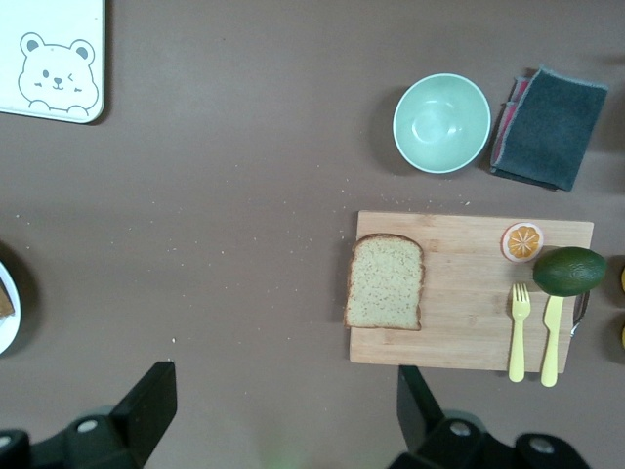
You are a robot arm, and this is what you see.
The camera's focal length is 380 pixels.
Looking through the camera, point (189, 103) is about 53 centimeters away.
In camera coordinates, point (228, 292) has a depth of 59 centimeters.
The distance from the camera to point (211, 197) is 56 centimeters.
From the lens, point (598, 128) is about 51 centimeters away.
